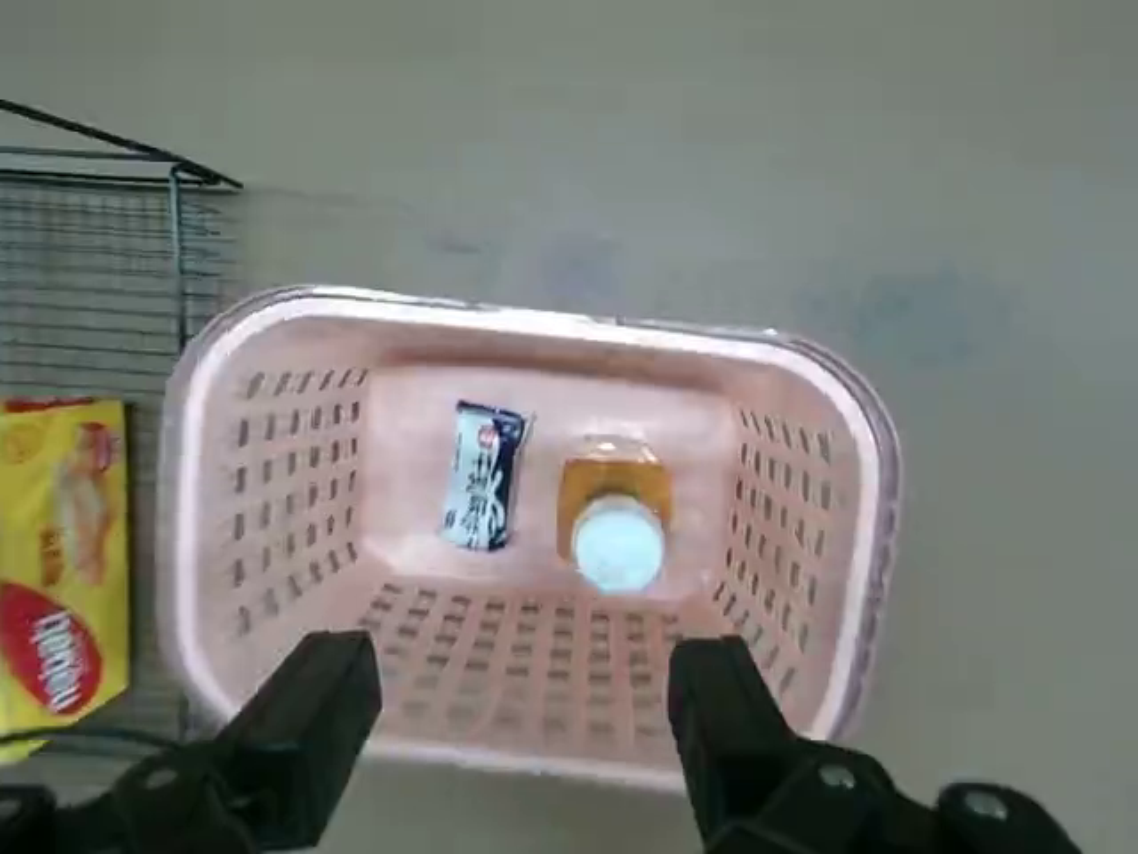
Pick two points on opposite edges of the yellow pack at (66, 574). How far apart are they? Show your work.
Actual size ≈ 19.6 cm
Edge pixels: (66, 401), (66, 725)
Apparent size = 725 − 401 = 324 px
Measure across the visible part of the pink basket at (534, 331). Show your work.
Actual size ≈ 30.0 cm
Edge pixels: (158, 505), (889, 578)
Apparent size = √((889 − 158)² + (578 − 505)²) = 735 px
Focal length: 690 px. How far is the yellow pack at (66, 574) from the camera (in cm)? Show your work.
Distance = focal length × actual size ÷ apparent size = 690 × 19.6 ÷ 324 = 41.7 cm
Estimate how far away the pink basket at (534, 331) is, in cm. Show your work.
Distance = focal length × actual size ÷ apparent size = 690 × 30.0 ÷ 735 = 28.2 cm
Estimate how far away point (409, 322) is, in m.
0.28
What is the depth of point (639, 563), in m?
0.28
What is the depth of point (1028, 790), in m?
0.46
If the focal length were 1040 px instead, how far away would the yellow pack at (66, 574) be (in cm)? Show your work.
Distance = focal length × actual size ÷ apparent size = 1040 × 19.6 ÷ 324 = 62.9 cm
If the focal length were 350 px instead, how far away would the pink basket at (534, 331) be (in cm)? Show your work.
Distance = focal length × actual size ÷ apparent size = 350 × 30.0 ÷ 735 = 14.3 cm
